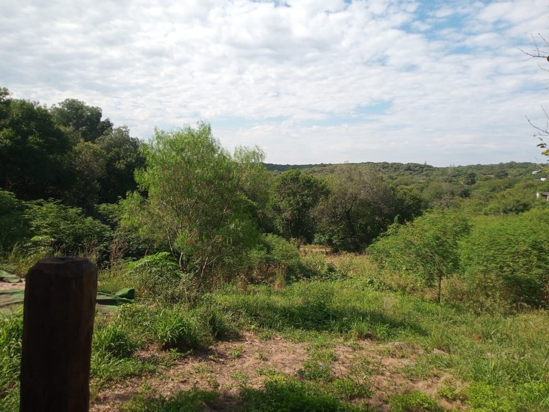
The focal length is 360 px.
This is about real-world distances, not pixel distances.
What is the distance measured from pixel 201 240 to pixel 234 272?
3745 millimetres

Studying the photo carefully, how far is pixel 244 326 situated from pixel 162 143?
149 inches

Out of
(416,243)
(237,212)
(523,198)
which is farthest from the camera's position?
(523,198)

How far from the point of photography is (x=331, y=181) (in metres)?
26.1

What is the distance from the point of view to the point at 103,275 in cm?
789

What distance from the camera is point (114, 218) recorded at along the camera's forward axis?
13.1 metres

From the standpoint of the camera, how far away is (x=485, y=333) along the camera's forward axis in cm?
605

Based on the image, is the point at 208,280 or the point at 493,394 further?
the point at 208,280

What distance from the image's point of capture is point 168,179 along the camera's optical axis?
22.4ft

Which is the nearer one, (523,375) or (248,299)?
(523,375)

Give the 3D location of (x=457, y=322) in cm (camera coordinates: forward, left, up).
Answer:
(704, -360, -228)

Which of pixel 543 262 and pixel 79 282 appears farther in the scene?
pixel 543 262

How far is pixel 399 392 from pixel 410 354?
4.66ft

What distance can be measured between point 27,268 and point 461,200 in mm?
39489

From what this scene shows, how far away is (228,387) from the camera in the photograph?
3.52m

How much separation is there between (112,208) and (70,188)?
622 centimetres

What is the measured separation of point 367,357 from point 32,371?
165 inches

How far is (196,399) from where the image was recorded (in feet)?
10.3

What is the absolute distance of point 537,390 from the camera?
3623mm

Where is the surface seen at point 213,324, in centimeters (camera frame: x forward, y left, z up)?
(514, 88, -171)

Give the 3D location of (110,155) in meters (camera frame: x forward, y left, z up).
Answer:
(22.83, 10.44, 3.20)

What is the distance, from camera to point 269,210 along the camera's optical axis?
23141mm

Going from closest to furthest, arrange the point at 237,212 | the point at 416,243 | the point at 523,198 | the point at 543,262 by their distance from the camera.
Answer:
1. the point at 237,212
2. the point at 543,262
3. the point at 416,243
4. the point at 523,198
